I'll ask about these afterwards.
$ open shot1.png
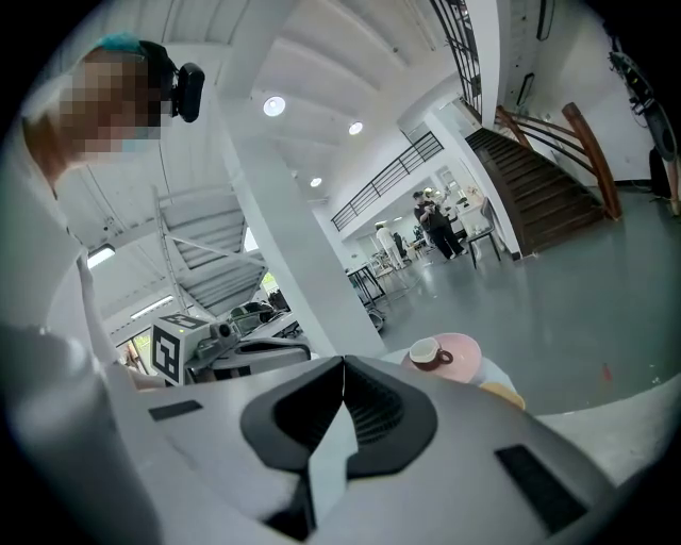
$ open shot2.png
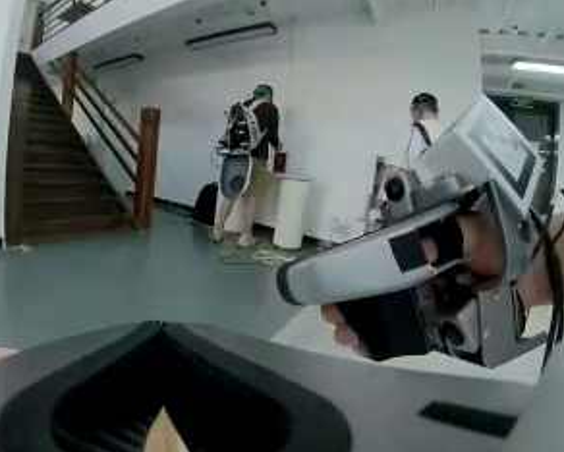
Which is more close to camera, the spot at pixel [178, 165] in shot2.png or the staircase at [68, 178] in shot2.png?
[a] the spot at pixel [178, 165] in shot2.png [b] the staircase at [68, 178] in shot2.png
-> [b]
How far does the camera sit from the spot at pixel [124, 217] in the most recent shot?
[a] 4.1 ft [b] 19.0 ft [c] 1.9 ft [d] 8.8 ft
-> [d]
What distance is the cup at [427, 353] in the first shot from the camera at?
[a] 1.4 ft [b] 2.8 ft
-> [a]
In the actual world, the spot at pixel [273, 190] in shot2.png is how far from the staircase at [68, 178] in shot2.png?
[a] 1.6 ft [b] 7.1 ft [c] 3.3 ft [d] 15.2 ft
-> [b]
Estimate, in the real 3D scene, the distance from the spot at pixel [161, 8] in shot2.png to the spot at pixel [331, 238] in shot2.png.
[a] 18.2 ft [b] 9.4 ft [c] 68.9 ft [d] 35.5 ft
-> [b]
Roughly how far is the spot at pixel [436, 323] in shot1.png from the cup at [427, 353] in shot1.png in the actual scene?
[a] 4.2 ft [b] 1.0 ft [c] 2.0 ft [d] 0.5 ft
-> [a]
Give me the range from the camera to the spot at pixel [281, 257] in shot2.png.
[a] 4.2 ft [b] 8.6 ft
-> [b]
